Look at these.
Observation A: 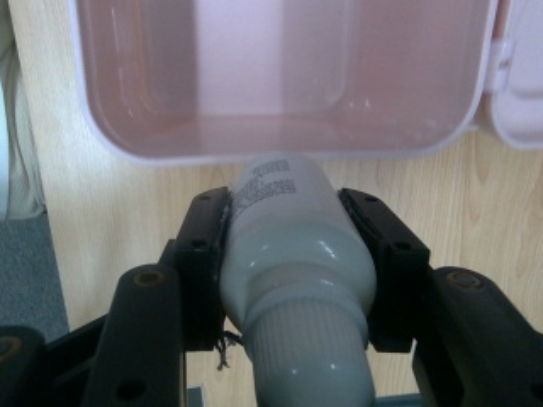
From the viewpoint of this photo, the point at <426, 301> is 75 mm away.
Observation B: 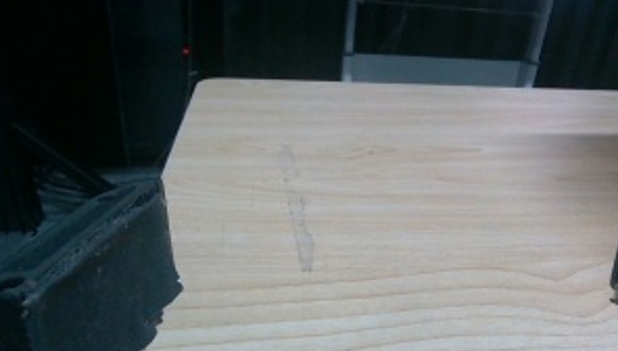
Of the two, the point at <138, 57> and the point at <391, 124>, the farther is the point at <138, 57>.
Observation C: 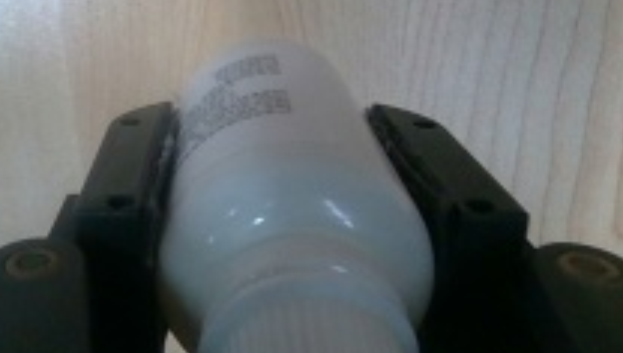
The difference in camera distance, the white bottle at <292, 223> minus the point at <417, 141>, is -23 mm.
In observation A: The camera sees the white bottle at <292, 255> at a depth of 72 mm.
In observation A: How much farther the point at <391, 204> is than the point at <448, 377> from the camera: 248 mm.
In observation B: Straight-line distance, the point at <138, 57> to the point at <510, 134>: 1153 mm.
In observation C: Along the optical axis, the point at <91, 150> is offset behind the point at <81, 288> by 112 mm.
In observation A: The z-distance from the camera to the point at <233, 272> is 74 mm.
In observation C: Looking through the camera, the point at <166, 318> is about 79 mm away.
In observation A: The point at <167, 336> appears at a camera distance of 56 mm.
